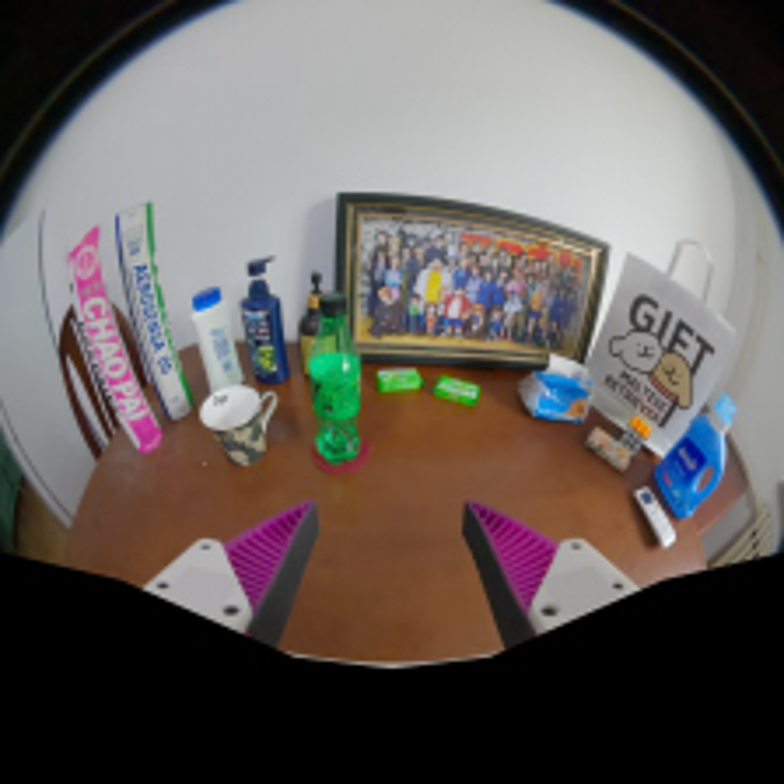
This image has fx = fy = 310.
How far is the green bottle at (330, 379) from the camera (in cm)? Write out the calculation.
Physical span ≈ 5.2 cm
Endpoints: (313, 379), (358, 379)
Span in pixels = 358 − 313 = 45 px
Depth = focal length × physical span ÷ span in pixels = 310 × 5.2 ÷ 45 = 35.8 cm
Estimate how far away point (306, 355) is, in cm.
55.7
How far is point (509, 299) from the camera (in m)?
0.61
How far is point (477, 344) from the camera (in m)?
0.66
